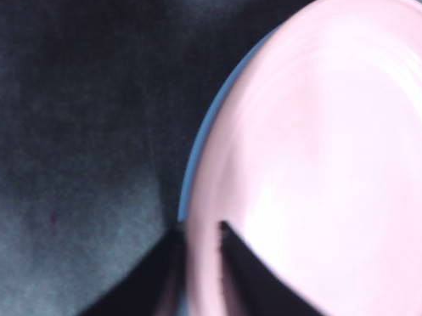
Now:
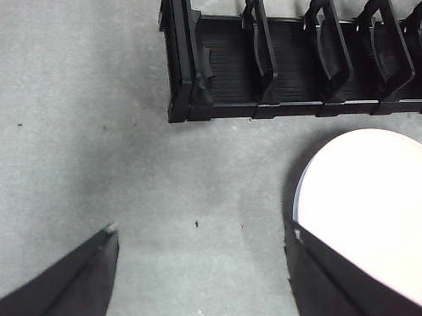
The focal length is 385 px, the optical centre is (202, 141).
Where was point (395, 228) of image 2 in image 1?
[371, 198]
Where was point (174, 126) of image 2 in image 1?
out of view
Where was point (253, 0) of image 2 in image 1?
out of view
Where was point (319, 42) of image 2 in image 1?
out of view
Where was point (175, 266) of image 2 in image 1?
out of view
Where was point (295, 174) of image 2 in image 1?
[197, 87]
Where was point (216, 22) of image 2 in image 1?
out of view
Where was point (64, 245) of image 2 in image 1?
out of view
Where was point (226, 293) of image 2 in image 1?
out of view
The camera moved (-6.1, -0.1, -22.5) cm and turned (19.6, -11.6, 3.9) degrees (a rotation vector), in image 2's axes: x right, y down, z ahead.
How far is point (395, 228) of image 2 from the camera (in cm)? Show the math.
In image 1: (371, 198)
Lens distortion: small
Corrected for the turn = (371, 198) rotated by (-19.6, 11.6, -3.9) degrees = (515, 346)
Shift in x = 515 - 395 = 120 px
Pixels from centre = 515 - 202 = 313 px
Depth = (focal length * move right - pixels from centre * move ahead) / shift = (385 * (-6.1) - 313 * (-22.5)) / 120 = (-2348.5 - (-7042.5)) / 120 = 4694 / 120 = 39.1 cm
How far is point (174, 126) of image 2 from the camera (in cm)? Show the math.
In image 1: out of view, so can't triangulate
Depth by eye ~ 37.8 cm
